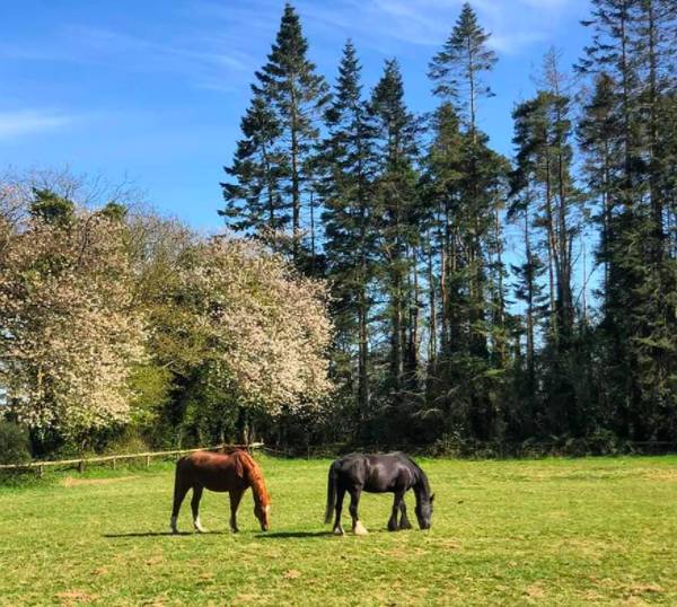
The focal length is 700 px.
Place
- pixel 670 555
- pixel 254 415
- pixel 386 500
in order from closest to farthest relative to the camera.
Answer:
pixel 670 555 < pixel 386 500 < pixel 254 415

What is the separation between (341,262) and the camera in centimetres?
4700

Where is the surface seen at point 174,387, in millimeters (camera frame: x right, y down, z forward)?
(-8766, 4488, 37344)

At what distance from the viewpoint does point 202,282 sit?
38.9 m

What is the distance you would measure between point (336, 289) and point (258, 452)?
12.1 metres

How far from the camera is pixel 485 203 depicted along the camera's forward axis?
1768 inches

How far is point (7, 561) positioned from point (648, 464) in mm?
26765

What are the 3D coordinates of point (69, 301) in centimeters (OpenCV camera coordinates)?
(-1051, -7, 2731)

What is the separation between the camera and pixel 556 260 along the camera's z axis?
4441cm

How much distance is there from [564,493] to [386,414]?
2493 centimetres

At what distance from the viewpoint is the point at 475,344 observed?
43312 millimetres

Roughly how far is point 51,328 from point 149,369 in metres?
7.88

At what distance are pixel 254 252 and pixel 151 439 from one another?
1276 centimetres

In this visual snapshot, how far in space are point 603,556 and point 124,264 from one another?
84.3 ft

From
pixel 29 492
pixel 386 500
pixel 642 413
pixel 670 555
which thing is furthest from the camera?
pixel 642 413

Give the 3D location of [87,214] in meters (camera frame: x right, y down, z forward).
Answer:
(-11.28, -3.98, 31.44)

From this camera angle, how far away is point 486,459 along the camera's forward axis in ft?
123

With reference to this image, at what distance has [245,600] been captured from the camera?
26.2 feet

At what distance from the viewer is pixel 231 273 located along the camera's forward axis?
40062 mm

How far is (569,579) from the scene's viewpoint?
8.74 meters

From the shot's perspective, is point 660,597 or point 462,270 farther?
point 462,270

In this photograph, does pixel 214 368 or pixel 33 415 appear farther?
pixel 214 368

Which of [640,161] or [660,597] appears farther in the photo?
[640,161]
